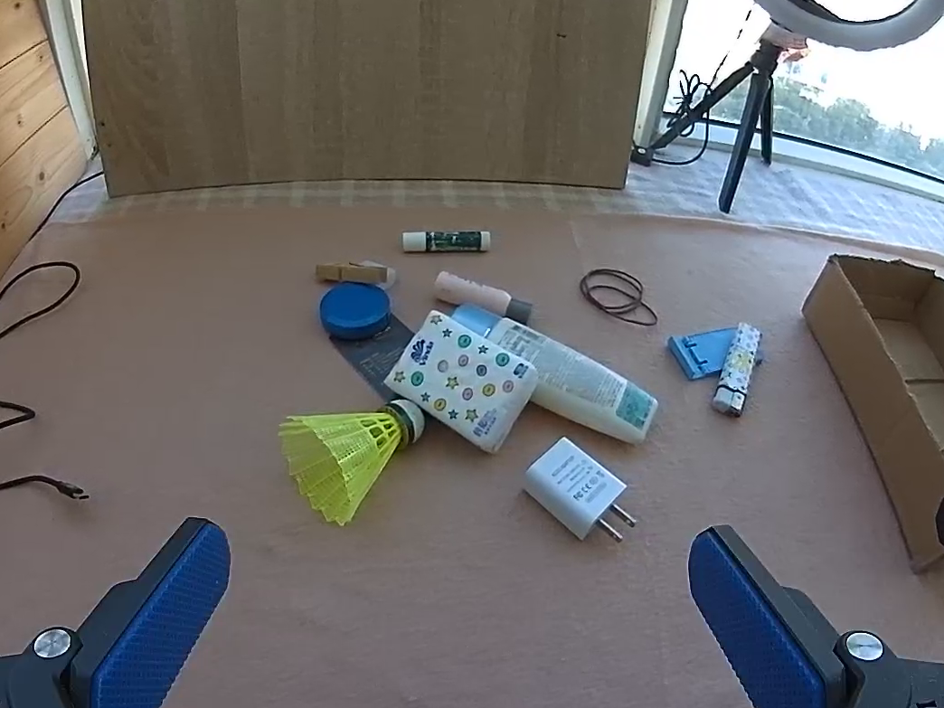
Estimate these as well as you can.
Which image direction, right or left, takes a centred tool toward the bare cardboard box at pixel (937, 382)? -> Right.
For a person standing where the camera is and facing the same way, which hand, left or right, is nearer to the bare cardboard box at pixel (937, 382)? -> Right.
